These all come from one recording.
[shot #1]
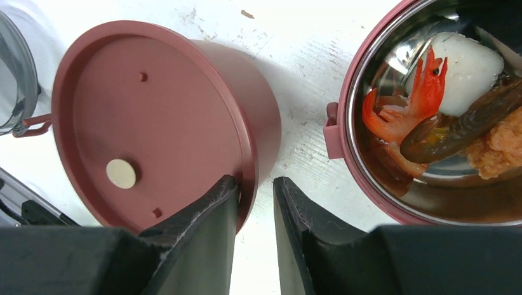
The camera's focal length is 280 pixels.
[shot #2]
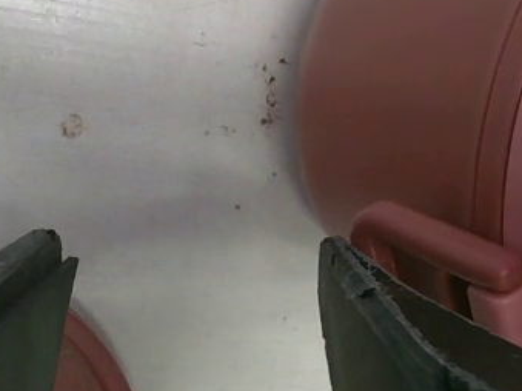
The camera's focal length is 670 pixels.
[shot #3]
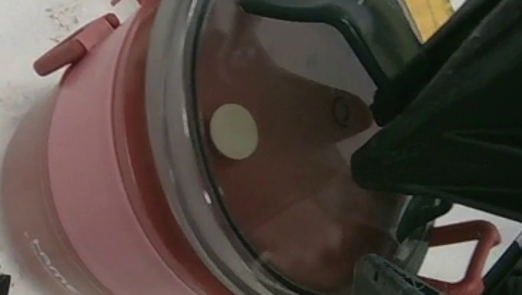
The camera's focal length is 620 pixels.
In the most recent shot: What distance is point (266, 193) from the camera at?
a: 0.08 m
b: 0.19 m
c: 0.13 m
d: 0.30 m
b
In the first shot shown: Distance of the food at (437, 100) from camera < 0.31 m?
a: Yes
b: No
a
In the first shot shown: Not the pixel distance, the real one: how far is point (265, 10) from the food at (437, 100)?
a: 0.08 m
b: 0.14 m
b
